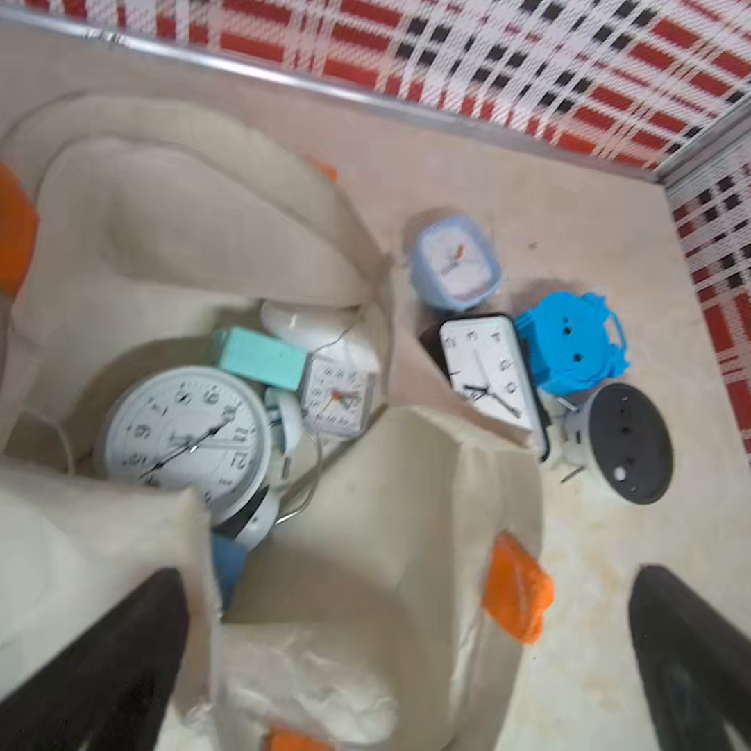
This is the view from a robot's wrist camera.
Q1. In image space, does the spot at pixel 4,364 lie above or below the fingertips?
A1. Above

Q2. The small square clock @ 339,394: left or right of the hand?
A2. Left

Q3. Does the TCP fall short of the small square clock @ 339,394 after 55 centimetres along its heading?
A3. No

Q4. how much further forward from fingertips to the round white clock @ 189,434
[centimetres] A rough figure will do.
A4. About 19 centimetres

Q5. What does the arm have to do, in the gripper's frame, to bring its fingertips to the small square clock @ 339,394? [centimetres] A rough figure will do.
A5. Left: 5 centimetres / down: 12 centimetres / forward: 25 centimetres

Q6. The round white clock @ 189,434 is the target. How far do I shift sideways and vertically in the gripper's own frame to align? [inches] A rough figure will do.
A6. Left: 6 inches / down: 5 inches

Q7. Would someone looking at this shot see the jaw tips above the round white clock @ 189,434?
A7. No

